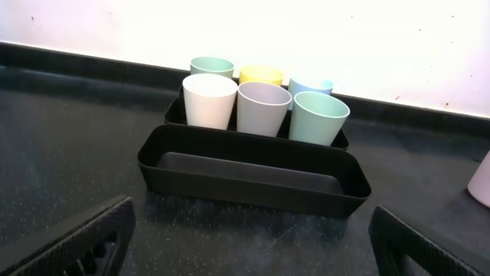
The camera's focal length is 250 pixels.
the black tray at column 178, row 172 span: 10.6 in
